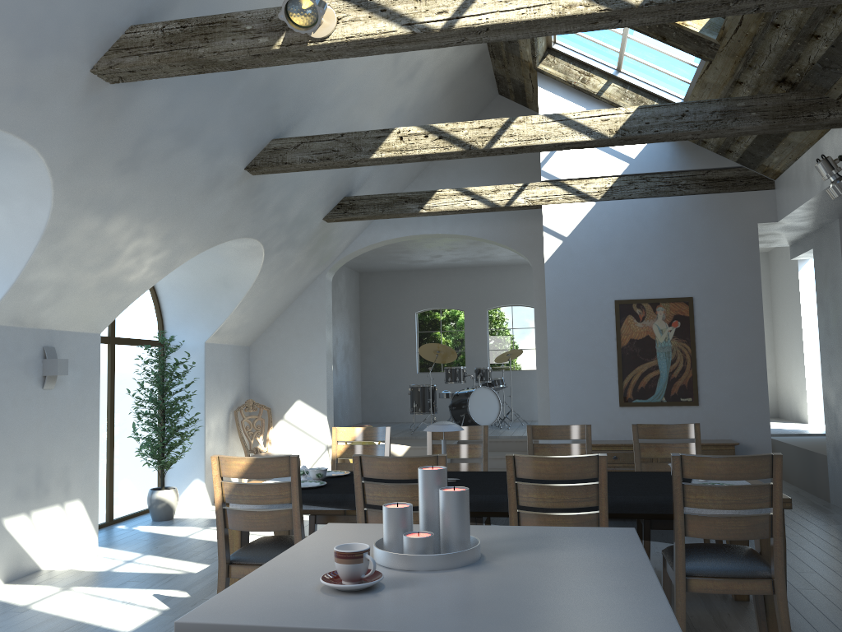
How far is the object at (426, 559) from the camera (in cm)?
203.2
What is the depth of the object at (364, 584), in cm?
175.8
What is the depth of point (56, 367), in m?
5.562
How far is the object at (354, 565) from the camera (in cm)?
175.2
